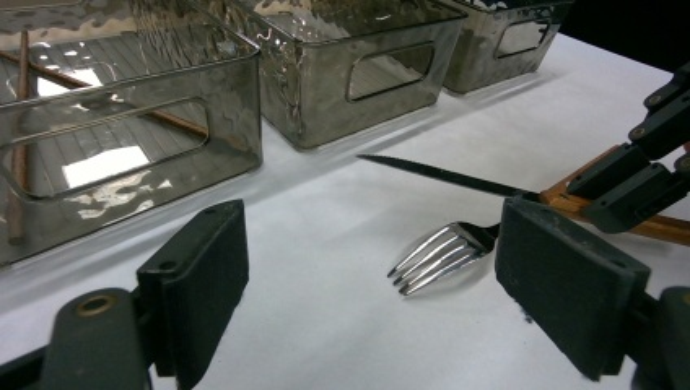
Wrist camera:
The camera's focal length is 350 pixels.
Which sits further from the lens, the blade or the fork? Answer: blade
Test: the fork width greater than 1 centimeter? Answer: yep
